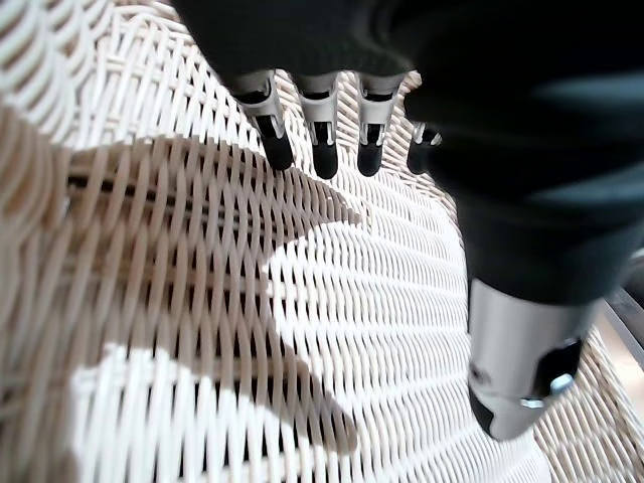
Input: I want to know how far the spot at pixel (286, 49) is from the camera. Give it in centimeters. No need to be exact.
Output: It's about 7 cm away.
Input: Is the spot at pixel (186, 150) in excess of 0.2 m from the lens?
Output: No
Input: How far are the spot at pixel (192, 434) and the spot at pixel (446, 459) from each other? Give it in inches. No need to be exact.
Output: Best guess: 5 in.
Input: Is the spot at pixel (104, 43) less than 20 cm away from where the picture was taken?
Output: Yes
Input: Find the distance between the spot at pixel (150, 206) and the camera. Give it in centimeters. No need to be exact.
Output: It's about 11 cm away.
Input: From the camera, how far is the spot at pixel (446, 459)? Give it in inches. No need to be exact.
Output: Its depth is about 6 in.
